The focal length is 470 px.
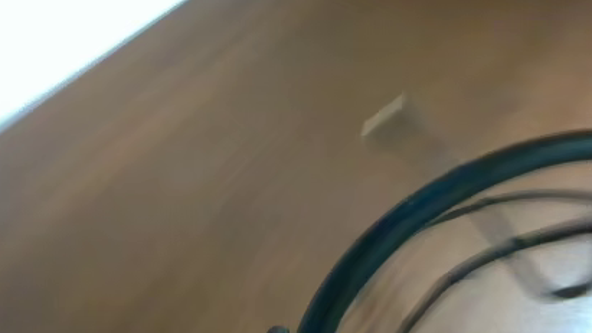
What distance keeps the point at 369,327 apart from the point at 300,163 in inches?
6.96

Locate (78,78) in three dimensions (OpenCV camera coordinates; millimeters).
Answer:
(-255, -103, 562)

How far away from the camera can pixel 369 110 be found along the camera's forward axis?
512 mm

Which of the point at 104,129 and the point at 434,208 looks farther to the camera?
the point at 104,129

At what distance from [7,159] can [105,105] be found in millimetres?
112

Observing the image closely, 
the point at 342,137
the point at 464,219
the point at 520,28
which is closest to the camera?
the point at 464,219

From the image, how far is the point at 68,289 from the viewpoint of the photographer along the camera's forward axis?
1.277 feet

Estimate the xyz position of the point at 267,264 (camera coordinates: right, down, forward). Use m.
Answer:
(-0.024, 0.084, 0.396)

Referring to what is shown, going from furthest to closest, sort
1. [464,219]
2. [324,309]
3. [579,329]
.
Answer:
[464,219] > [579,329] > [324,309]

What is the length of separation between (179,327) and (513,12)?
22.43 inches

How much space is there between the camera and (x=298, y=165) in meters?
0.465

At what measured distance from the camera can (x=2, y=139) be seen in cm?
50.3

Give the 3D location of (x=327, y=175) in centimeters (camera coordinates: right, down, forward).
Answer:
(3.1, 0.9, 45.6)

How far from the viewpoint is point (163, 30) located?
621mm

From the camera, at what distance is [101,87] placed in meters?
0.552

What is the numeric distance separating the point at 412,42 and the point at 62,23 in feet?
1.323

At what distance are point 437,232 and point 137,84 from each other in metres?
0.374

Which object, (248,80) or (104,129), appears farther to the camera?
(248,80)

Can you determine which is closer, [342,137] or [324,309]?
[324,309]

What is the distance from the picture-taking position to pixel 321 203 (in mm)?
434

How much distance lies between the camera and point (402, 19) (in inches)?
24.43

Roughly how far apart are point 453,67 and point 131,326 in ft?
1.445

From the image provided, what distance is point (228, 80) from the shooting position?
553 mm
